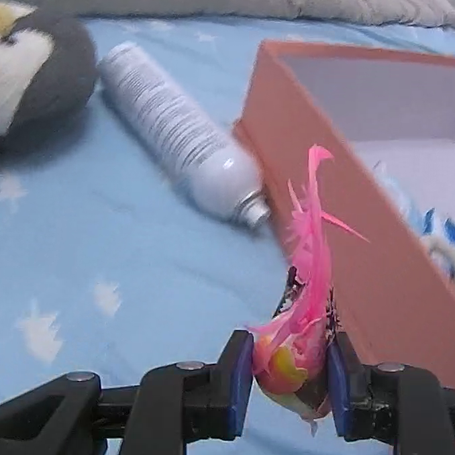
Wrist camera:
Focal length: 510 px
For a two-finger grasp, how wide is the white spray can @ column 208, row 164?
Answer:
0.057 m
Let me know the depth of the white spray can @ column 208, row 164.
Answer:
0.389 m
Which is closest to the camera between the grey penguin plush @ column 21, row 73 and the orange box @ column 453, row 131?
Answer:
the grey penguin plush
